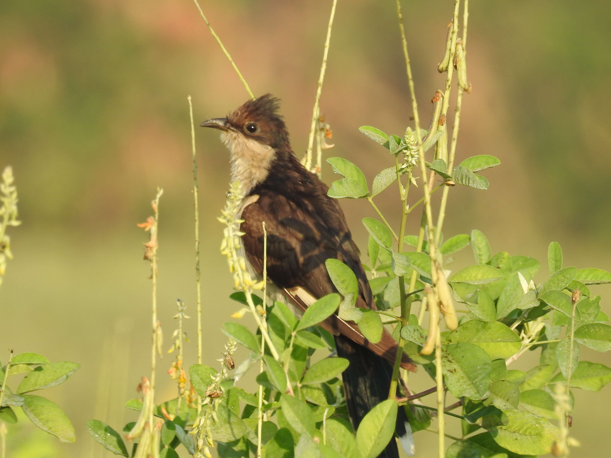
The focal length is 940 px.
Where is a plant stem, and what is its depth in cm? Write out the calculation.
Location: (196, 229)
Edges: (189, 97), (200, 363)
Apparent size = √((200 - 189)² + (363 - 97)²) = 266 px
Actual size ≈ 19.7 cm
Distance from the camera = focal length · actual size / apparent size = 940 · 19.7 / 266 = 69.6 cm
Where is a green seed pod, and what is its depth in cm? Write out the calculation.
Location: (461, 68)
Edges: (458, 38), (465, 91)
Apparent size = √((465 - 458)² + (91 - 38)²) = 53 px
Actual size ≈ 3.6 cm
Distance from the camera = focal length · actual size / apparent size = 940 · 3.6 / 53 = 63.8 cm
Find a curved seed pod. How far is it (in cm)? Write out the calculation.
Location: (431, 322)
Edges: (429, 354), (432, 289)
Apparent size = √((432 - 429)² + (354 - 289)²) = 65 px
Actual size ≈ 3.6 cm
Distance from the camera = focal length · actual size / apparent size = 940 · 3.6 / 65 = 52.1 cm
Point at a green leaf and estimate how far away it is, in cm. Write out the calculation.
Location: (487, 338)
Edges: (452, 331), (521, 345)
Apparent size = √((521 - 452)² + (345 - 331)²) = 70 px
Actual size ≈ 4.4 cm
Distance from the camera = focal length · actual size / apparent size = 940 · 4.4 / 70 = 59.1 cm
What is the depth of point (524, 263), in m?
0.761
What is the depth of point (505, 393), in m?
0.584
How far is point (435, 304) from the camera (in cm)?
52.2
